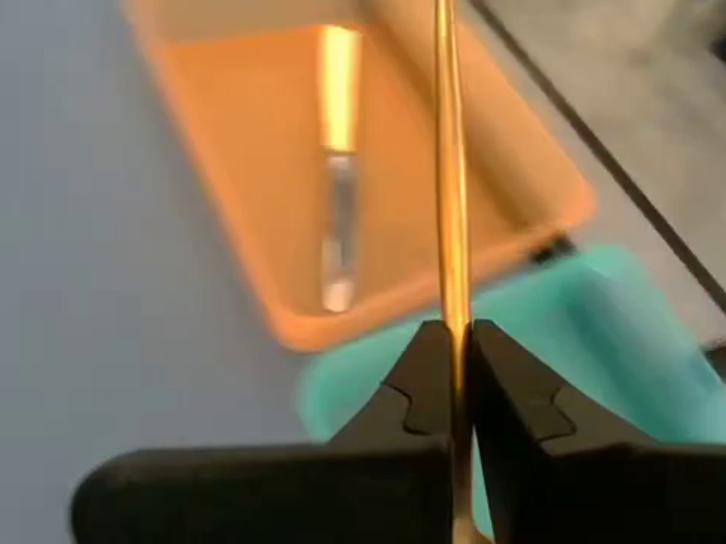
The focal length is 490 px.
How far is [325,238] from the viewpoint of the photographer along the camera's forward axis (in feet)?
0.95

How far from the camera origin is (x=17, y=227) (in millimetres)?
261

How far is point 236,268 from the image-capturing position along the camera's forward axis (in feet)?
0.90

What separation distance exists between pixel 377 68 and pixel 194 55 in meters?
0.12

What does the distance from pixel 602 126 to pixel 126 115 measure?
5.953ft

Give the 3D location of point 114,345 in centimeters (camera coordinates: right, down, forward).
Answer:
(-11.7, 3.5, 24.4)

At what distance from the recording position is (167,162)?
29.6 cm

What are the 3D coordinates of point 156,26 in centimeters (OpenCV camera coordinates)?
(-13.1, -15.7, 32.4)

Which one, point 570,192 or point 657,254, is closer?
point 570,192

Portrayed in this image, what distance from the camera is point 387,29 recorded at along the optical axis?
36.5cm

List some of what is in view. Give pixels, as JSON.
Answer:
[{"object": "slim gold utensil", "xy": [448, 182]}]

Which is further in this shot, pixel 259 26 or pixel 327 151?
pixel 259 26

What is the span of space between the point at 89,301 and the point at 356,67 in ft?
0.77

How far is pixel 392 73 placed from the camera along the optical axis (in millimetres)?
363

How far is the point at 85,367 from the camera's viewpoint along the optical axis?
0.24 metres

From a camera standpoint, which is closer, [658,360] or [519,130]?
[658,360]

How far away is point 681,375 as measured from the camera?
0.823 feet

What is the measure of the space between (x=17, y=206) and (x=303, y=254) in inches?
5.75
